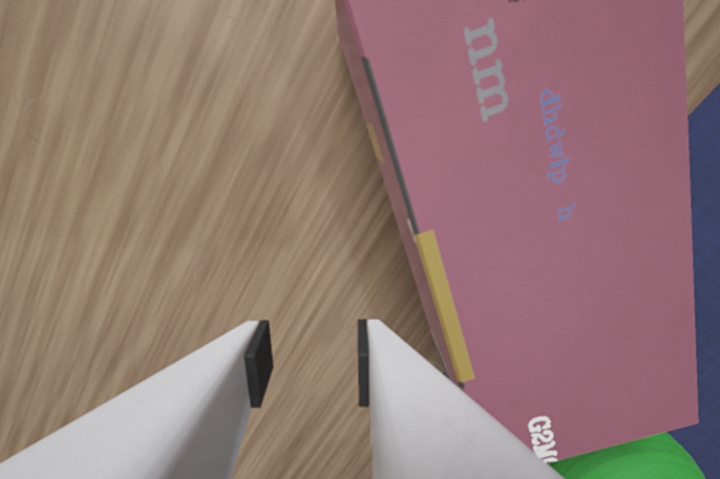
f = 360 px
How far should the hand move laterally to line up with the ball near (637, 473)?
Answer: Looks like 10.2 centimetres to the right.
For the fingertips to meet the box near (542, 203), what sideways, vertical and forward/back shift is required?
Answer: The fingertips need to go 5.0 centimetres to the right, 3.6 centimetres up and 0.3 centimetres back.
Operator check: the point at (281, 37) left or right of TCP?
Answer: Left, judging by the image.
how far do the fingers have to go forward to get to the ball near (637, 473)
Answer: 0.8 centimetres ahead.
Quick one: depth of the point at (13, 5)?
Answer: Roughly 10.9 centimetres.
Tell me how to nudge the arm so it's aiming right at the point at (13, 5).
Answer: Go 9.2 centimetres to the left and 8.6 centimetres up.
